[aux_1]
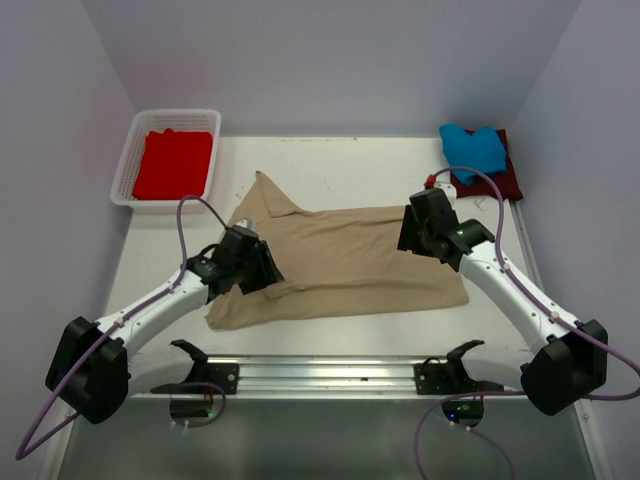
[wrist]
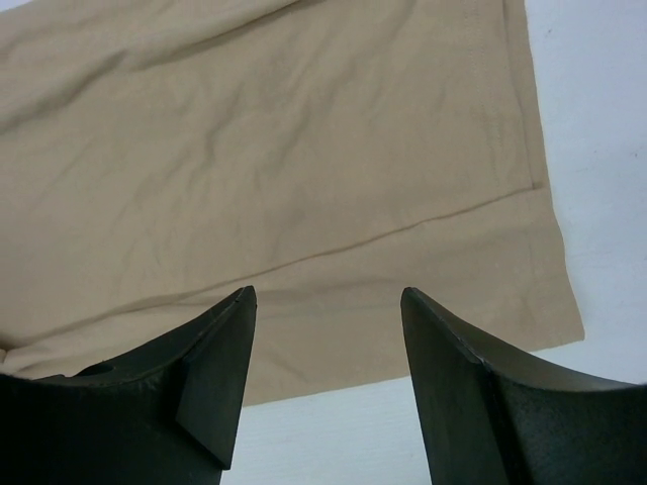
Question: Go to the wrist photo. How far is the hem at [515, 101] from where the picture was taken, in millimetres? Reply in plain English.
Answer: Estimated at 254 millimeters.

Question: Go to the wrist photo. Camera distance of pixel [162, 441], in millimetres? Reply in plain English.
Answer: 69 millimeters from the camera.

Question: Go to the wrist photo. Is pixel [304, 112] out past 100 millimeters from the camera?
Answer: yes

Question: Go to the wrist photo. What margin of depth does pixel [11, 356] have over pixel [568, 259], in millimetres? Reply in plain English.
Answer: by 46 millimeters

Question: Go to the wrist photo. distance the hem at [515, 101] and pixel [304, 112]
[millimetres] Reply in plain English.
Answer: approx 138 millimeters

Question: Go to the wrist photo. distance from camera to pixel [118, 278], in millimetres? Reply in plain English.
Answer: 298 millimeters from the camera.

